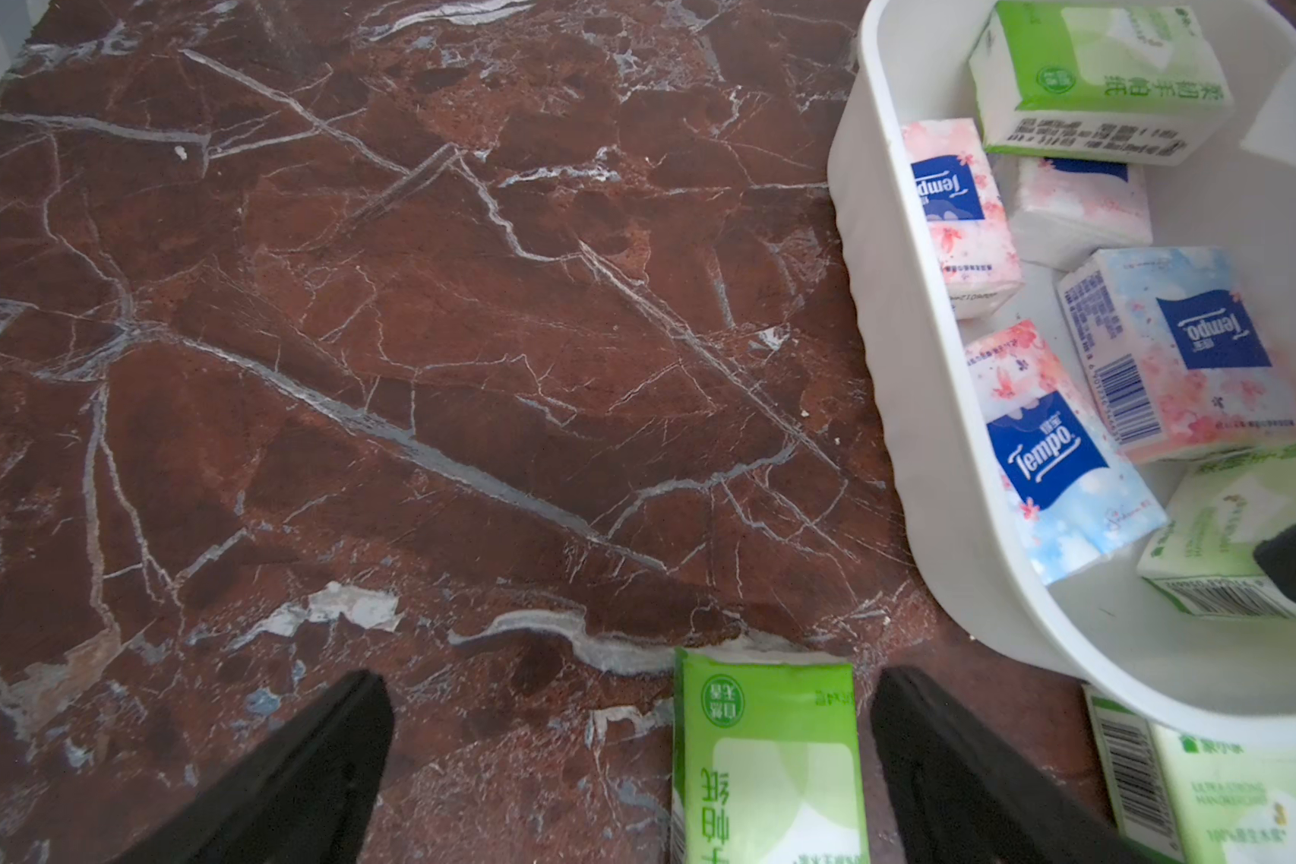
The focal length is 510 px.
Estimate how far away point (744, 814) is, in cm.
13.5
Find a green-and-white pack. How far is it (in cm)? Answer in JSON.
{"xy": [1101, 83], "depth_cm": 18.2}
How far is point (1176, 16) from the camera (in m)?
0.193
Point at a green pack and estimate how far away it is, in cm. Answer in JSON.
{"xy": [1212, 802], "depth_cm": 14.0}
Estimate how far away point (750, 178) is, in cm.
24.0
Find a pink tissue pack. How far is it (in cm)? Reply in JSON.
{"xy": [964, 213], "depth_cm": 19.6}
